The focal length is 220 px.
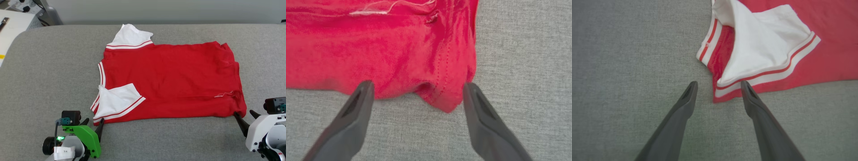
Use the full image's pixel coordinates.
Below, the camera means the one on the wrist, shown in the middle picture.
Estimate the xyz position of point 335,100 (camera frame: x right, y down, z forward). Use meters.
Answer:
(-0.067, 0.015, 0.155)

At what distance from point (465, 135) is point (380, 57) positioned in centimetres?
7.6

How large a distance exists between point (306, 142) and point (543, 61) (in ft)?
0.575

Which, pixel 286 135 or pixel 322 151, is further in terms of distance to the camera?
pixel 286 135

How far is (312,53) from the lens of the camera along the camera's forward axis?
152mm

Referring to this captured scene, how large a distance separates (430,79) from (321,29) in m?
0.093

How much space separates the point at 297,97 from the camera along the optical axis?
0.511ft

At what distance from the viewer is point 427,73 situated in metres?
0.135

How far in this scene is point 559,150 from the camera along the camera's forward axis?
0.495ft

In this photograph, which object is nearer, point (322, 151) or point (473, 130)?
point (322, 151)

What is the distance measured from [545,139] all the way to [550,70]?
4.6cm

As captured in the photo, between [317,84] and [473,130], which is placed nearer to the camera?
[473,130]

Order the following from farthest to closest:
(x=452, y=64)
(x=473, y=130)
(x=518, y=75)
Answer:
(x=518, y=75) → (x=452, y=64) → (x=473, y=130)

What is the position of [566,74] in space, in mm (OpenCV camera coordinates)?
(94, -4, 159)

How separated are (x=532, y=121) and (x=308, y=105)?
0.155 m

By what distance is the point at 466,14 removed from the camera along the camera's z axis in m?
0.145

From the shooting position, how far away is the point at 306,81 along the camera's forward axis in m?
0.151

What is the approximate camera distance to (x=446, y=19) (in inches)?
5.70

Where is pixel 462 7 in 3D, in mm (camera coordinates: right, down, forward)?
(21, -47, 144)

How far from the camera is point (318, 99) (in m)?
0.155

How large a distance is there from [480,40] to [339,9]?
10.5 centimetres

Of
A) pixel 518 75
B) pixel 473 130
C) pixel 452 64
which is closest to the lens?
pixel 473 130

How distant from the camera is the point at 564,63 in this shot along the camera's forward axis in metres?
0.161
